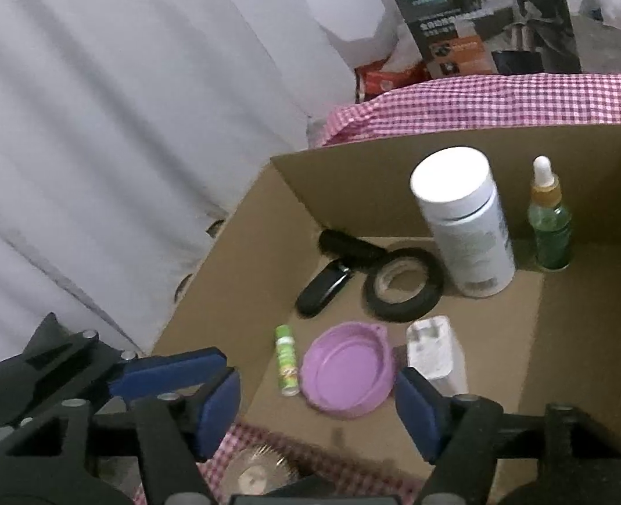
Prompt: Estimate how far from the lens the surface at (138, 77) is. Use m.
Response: 1.140 metres

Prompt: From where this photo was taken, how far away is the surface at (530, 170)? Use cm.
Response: 27.6 centimetres

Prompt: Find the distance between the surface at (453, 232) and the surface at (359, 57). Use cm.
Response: 141.0 centimetres

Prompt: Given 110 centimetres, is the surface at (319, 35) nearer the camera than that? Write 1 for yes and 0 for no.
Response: 0

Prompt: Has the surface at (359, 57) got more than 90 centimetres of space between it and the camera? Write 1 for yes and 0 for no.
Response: 1

